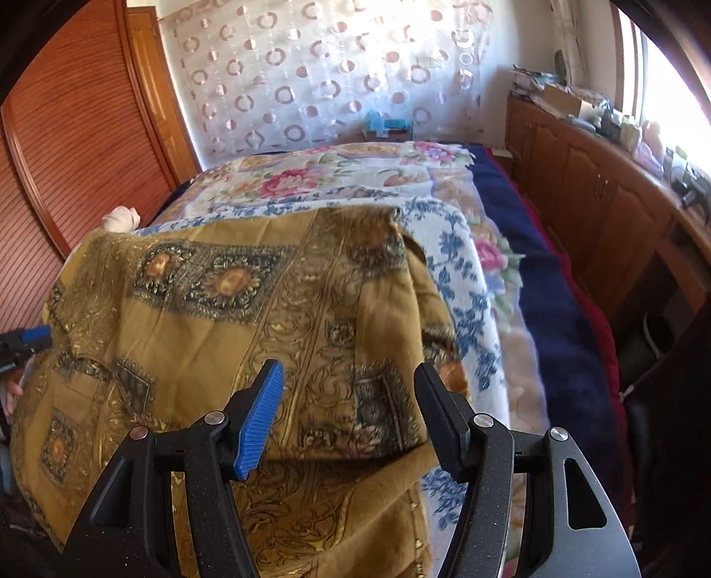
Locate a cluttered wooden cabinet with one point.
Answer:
(600, 200)

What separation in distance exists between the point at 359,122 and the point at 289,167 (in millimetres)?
920

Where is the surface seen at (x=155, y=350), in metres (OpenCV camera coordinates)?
(-0.153, 0.044, 0.177)

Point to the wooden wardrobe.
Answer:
(67,156)

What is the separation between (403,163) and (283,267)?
3.201ft

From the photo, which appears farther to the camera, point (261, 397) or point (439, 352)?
point (439, 352)

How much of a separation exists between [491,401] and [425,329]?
6.4 cm

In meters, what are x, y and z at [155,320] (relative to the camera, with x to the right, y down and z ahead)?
(-0.171, 0.023, 0.200)

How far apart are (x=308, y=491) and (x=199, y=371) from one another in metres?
0.105

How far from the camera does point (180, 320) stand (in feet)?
0.650

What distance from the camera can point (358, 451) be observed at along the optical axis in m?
0.123

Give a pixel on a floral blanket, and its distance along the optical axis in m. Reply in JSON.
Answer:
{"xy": [467, 276], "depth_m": 0.209}

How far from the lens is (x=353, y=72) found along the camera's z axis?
1.394 meters

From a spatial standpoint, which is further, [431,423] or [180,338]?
[180,338]

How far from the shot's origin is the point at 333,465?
125 mm

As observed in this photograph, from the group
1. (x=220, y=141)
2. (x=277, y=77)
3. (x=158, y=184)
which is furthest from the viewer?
(x=220, y=141)

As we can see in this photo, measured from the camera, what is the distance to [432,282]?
0.658ft

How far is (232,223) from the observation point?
0.276 meters

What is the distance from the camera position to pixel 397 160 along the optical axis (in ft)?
3.388

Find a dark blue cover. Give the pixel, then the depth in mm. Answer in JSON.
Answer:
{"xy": [556, 289], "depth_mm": 498}

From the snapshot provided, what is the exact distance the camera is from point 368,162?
1.047 meters
